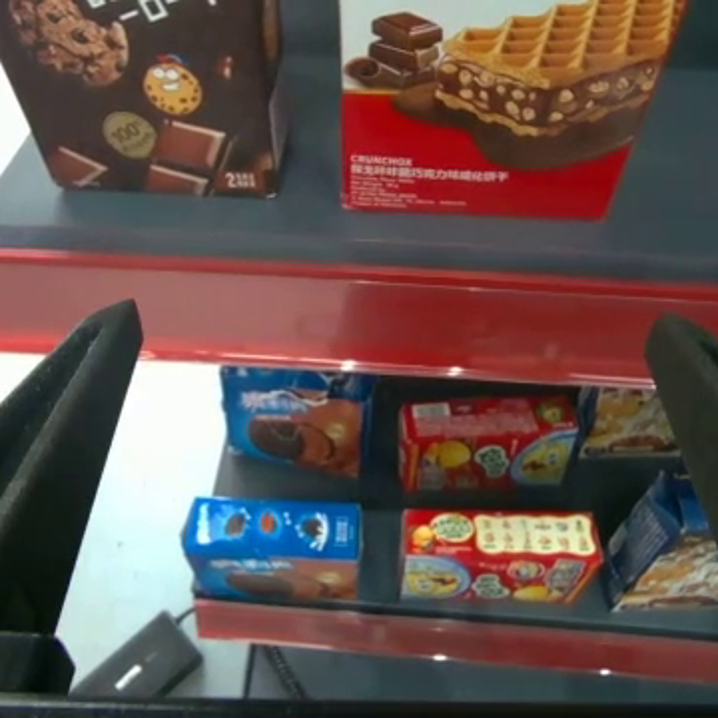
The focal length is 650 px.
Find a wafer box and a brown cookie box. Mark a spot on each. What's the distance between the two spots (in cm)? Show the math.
Wafer box: pixel (497, 88), depth ~ 20.7 cm
Brown cookie box: pixel (144, 76), depth ~ 22.2 cm
Offset across the image ~ 11.8 cm
Depth offset = 22.2 - 20.7 = 1.5 cm
Distance = sqrt(offset across the image**2 + depth offset**2) = sqrt(11.8**2 + 1.5**2) = 11.9 cm
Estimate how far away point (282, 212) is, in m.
0.251
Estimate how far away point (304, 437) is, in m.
0.627
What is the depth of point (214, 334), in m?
0.251
